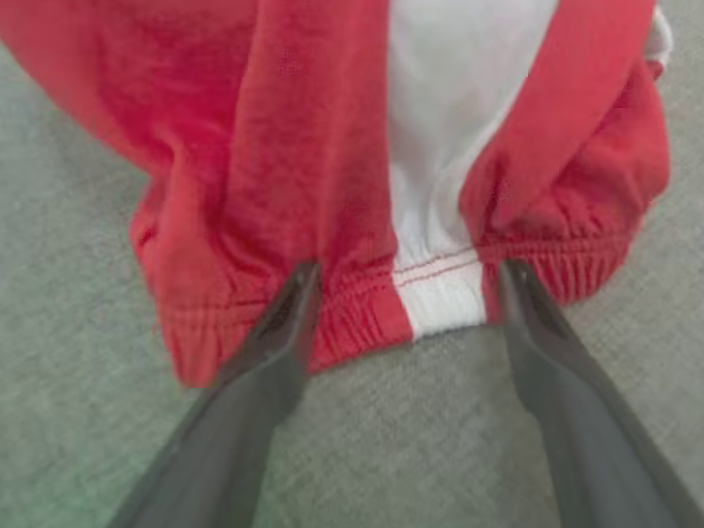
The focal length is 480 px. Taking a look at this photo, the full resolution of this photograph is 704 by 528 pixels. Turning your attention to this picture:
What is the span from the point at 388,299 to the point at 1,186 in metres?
0.095

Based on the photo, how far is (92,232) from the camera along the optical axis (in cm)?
11.0

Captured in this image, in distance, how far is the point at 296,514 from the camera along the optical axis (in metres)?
0.079

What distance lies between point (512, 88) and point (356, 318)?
5.5 cm

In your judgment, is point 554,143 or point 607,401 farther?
point 554,143

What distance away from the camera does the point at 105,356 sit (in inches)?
3.67

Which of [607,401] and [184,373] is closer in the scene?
[607,401]

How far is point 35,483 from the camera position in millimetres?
81

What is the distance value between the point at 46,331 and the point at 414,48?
8.8 cm

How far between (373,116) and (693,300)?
0.088 meters

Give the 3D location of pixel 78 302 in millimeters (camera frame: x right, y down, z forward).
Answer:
(-54, 8, 100)

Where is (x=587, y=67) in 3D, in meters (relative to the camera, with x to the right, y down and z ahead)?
(0.044, -0.037, 0.084)

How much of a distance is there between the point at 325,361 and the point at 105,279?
0.160 feet

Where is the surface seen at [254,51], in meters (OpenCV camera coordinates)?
(-0.017, -0.038, 0.086)

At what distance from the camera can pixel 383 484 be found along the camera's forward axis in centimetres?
8.2

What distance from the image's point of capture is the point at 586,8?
81 millimetres

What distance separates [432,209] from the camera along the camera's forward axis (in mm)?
100

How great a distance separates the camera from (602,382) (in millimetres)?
69

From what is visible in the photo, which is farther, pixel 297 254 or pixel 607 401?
pixel 297 254

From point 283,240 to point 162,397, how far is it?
37mm

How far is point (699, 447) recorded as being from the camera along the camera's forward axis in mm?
87
